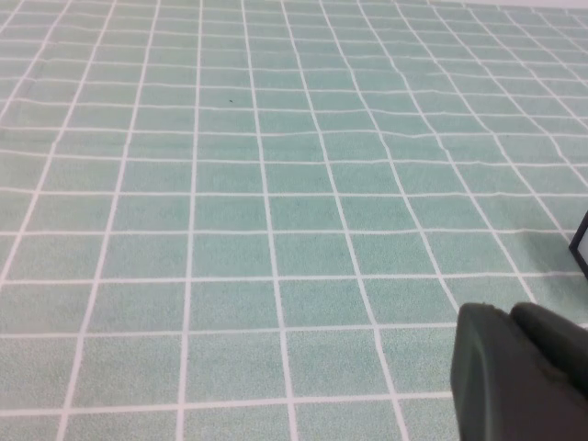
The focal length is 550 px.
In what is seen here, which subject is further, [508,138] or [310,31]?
[310,31]

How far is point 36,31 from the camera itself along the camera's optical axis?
1.766ft

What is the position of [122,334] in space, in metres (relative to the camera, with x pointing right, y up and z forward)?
(-0.079, -0.050, 0.262)

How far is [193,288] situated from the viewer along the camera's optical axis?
28.9cm

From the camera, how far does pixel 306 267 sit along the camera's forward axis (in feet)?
1.007

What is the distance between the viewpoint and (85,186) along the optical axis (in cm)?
35.0

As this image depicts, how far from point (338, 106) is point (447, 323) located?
0.239 m

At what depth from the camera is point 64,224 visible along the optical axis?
12.60 inches

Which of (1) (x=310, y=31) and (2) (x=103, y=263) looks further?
(1) (x=310, y=31)

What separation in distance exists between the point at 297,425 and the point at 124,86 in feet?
1.101

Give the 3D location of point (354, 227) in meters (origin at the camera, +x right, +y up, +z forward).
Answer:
(0.039, 0.001, 0.338)

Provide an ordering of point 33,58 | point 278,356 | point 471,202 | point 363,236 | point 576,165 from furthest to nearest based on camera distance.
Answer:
point 33,58 → point 576,165 → point 471,202 → point 363,236 → point 278,356

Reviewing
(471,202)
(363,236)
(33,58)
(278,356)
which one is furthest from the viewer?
(33,58)

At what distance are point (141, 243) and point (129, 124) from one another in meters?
0.139

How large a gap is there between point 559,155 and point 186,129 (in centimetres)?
28.3

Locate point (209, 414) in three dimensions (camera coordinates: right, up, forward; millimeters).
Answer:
(-34, -78, 233)

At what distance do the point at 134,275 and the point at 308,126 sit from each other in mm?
200

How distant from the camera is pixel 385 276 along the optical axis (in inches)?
12.05

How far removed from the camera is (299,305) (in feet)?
0.933

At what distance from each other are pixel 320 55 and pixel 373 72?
0.058 m

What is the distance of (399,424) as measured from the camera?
236mm

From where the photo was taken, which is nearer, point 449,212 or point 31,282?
point 31,282

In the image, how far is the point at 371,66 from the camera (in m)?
0.534
